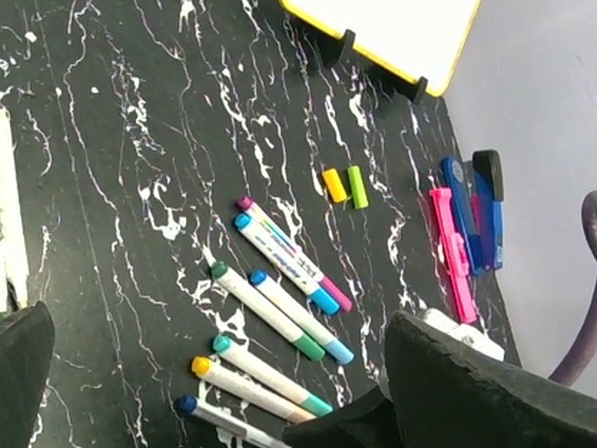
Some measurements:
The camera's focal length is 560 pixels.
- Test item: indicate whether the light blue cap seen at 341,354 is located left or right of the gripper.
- Right
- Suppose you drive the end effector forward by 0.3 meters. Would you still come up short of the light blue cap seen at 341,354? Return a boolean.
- False
